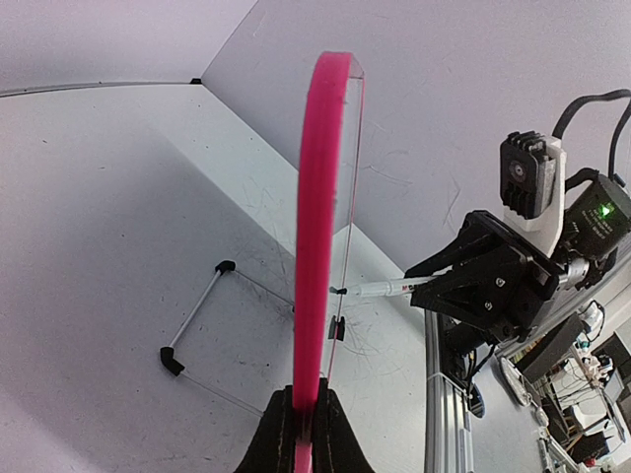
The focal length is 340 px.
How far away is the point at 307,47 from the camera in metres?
0.65

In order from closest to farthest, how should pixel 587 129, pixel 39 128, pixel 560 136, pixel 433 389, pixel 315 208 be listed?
pixel 315 208, pixel 560 136, pixel 39 128, pixel 433 389, pixel 587 129

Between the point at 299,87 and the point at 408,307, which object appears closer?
the point at 408,307

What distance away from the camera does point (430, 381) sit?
487mm

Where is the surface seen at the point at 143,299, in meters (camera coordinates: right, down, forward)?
(-0.144, 0.061, 0.268)

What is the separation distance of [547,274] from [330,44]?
0.62 metres

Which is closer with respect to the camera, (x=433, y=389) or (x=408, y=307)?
(x=433, y=389)

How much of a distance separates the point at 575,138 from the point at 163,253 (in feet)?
2.54

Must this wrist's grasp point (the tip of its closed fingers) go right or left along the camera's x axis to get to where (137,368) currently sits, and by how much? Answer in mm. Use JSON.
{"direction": "left", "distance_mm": 131}

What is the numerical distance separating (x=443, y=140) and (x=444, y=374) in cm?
45.4

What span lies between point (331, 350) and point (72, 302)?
29.1 cm

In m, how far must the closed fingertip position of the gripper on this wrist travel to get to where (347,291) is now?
0.10

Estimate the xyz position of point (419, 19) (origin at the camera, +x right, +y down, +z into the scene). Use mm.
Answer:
(229, -429, 564)

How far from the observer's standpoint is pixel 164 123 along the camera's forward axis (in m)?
0.48

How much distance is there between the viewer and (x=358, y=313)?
0.49 m

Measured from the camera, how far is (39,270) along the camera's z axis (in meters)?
0.21

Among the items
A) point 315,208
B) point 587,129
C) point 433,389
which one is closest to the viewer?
point 315,208

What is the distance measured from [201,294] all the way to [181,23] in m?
0.50

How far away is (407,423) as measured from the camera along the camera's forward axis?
15.09 inches

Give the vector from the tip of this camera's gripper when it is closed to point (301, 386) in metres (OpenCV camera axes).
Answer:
(-0.002, -0.013, -0.017)

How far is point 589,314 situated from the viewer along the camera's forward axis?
58.16 inches

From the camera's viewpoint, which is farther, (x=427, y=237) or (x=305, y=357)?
(x=427, y=237)

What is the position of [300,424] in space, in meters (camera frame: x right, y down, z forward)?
(-0.002, 0.053, 0.082)

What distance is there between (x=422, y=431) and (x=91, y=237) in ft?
1.52

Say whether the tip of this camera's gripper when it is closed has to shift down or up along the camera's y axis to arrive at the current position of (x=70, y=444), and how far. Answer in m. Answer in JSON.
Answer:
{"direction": "down", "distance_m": 0.086}

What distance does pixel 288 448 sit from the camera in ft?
0.23

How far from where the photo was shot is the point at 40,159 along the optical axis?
27.1 cm
